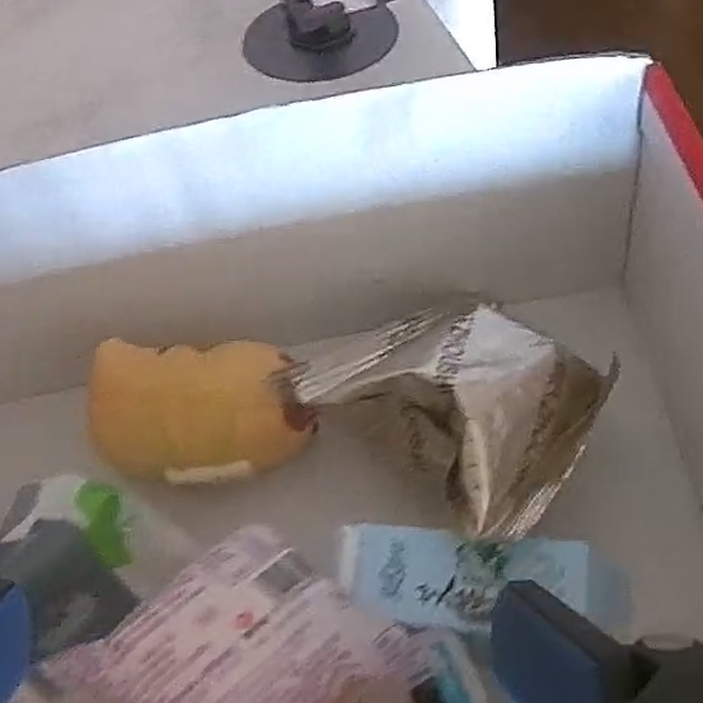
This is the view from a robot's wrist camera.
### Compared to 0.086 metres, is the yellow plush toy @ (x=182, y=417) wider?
no

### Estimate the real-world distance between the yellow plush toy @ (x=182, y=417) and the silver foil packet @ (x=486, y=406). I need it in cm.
approximately 9.7 centimetres

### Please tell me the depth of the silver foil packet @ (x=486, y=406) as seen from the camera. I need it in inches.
approximately 10.8 inches

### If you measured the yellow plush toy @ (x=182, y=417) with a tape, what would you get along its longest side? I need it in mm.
approximately 73 millimetres

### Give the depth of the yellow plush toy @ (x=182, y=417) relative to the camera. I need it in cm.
approximately 30.5 centimetres

